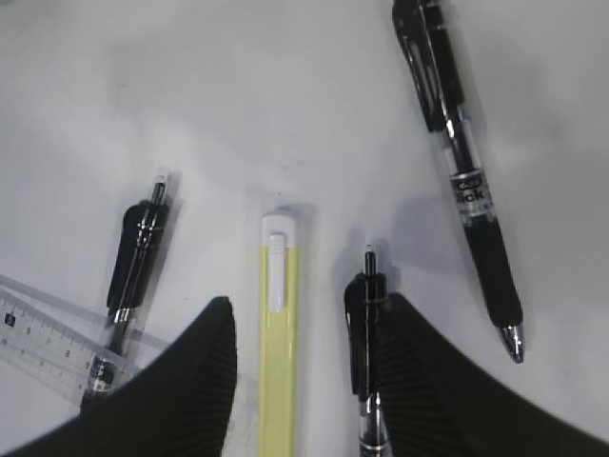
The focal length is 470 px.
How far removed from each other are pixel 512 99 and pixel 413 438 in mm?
123

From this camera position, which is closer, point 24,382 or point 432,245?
point 432,245

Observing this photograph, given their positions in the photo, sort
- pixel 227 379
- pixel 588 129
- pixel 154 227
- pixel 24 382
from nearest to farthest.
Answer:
pixel 227 379
pixel 588 129
pixel 154 227
pixel 24 382

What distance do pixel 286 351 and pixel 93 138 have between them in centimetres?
11.4

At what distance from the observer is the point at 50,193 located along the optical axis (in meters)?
0.20

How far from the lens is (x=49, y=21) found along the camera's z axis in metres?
0.18

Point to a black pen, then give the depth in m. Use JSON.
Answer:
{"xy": [366, 363], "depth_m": 0.178}

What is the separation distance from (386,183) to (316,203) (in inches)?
1.09

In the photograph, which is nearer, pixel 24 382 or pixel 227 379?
pixel 227 379

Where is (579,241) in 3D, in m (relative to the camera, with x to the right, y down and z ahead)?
(0.097, 0.011, 0.168)

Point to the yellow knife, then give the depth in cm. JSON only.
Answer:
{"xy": [280, 352], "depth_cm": 18.1}

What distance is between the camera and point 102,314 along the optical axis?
20.1 cm

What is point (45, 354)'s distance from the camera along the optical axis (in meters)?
0.20

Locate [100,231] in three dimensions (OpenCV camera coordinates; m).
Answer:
(-0.085, 0.009, 0.195)

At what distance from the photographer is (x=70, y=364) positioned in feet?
0.64

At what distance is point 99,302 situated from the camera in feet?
0.66

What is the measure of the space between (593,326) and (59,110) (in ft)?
0.72

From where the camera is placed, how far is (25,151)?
0.636 ft

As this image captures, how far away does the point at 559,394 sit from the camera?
178 millimetres
